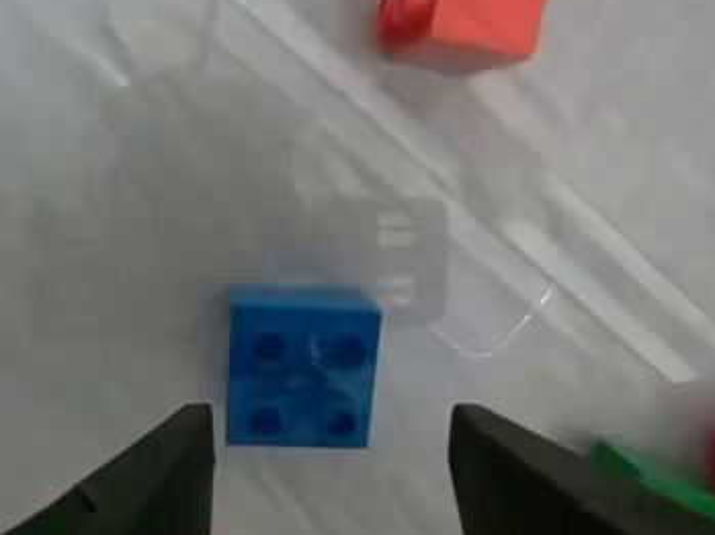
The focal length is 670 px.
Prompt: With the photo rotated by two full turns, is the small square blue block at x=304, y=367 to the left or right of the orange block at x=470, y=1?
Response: left

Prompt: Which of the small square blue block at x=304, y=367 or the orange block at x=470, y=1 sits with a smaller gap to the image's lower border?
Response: the small square blue block

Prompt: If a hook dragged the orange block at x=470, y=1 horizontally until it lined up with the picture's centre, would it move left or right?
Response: left

